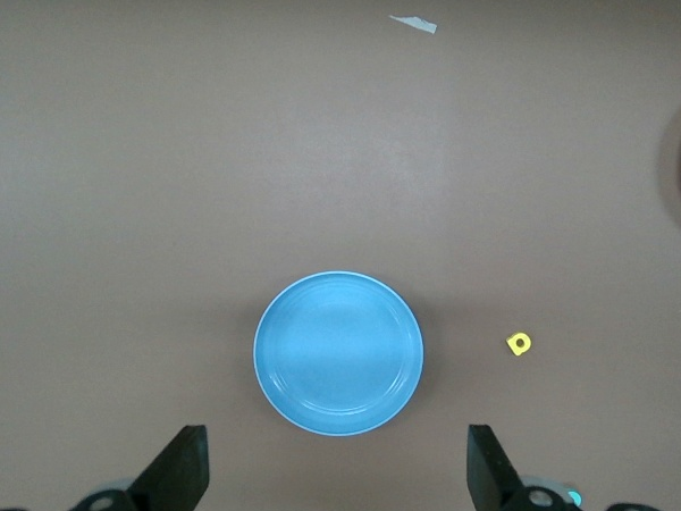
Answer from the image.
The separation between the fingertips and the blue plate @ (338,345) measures 37.3 cm.
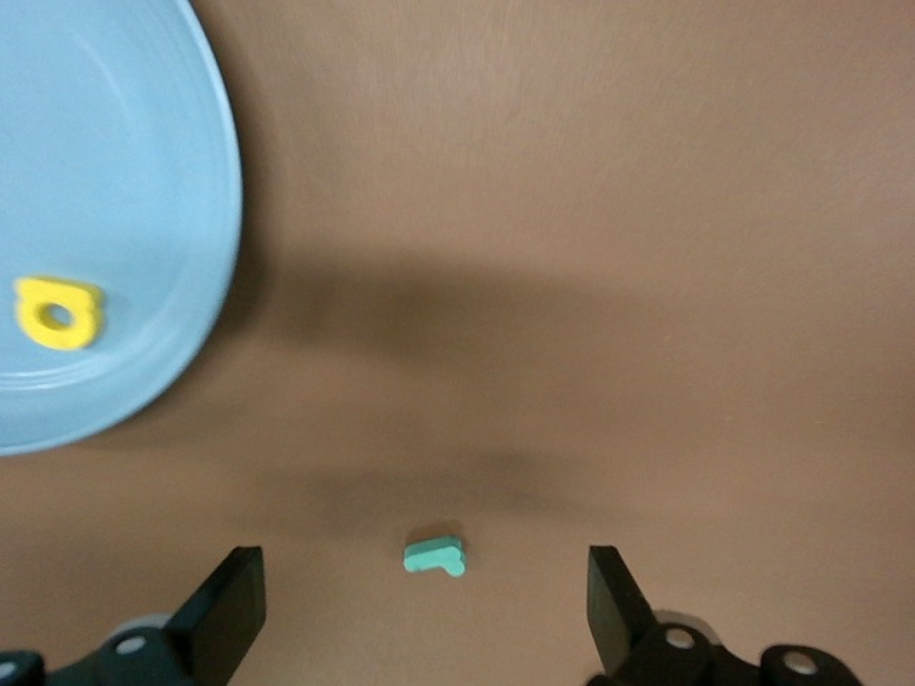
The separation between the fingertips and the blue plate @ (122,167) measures 16.3 cm.
